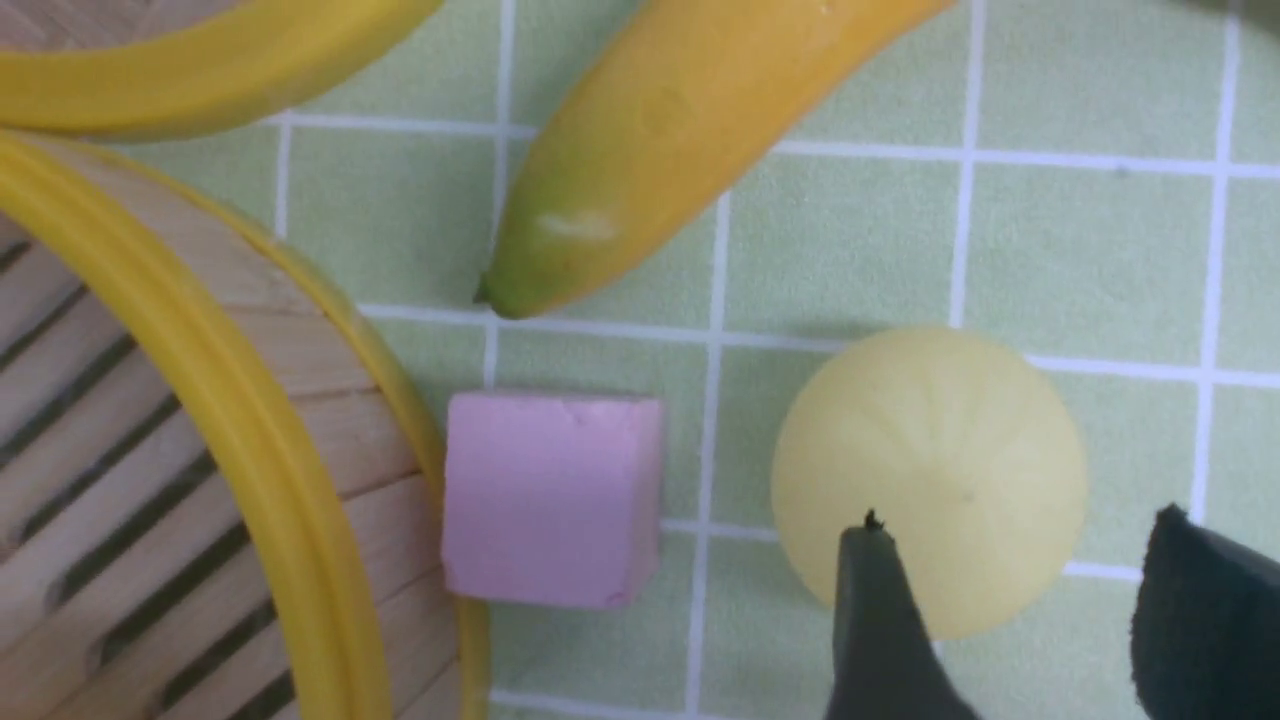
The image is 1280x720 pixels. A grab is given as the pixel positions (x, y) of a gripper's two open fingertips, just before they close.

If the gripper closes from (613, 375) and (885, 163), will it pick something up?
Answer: No

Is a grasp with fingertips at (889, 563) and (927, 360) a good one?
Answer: No

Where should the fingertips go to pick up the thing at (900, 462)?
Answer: [[800, 630], [1030, 307]]

